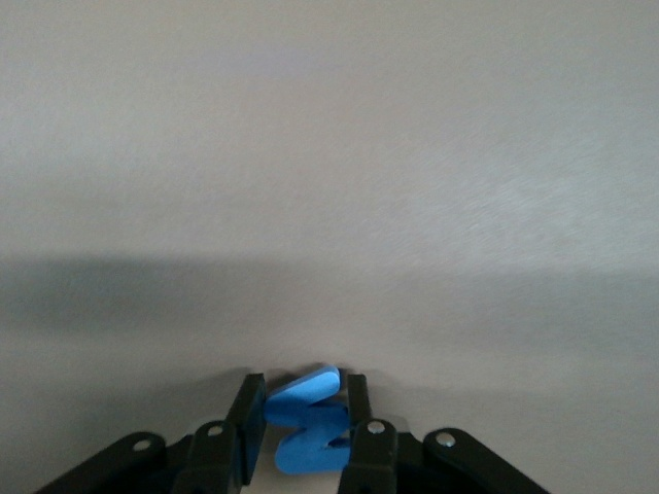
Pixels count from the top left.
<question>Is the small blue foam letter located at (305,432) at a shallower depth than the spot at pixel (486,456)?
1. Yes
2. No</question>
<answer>2</answer>
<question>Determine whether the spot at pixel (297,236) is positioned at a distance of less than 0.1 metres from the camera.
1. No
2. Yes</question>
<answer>1</answer>
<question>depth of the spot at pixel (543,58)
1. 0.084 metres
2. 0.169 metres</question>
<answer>2</answer>
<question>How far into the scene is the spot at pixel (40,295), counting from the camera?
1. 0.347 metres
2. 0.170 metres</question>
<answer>2</answer>
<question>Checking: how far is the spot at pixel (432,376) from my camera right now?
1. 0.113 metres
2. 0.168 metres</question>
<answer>2</answer>
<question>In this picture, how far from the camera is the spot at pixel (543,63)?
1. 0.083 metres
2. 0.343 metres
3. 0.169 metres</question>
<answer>3</answer>
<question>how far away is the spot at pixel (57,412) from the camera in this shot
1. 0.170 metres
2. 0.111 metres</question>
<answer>1</answer>
